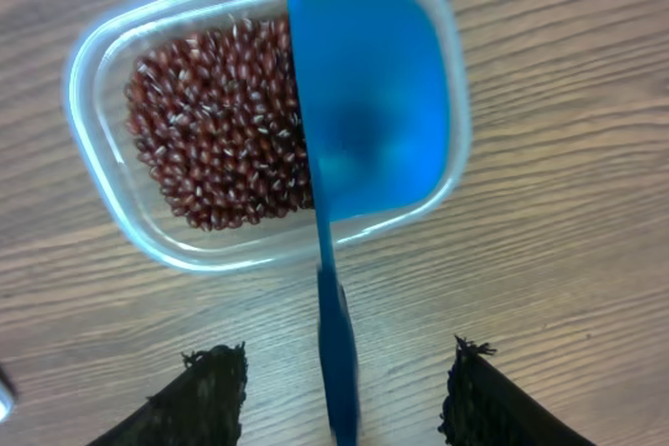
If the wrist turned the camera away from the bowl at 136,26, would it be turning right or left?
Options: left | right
right
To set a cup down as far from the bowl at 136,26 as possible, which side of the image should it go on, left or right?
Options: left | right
right
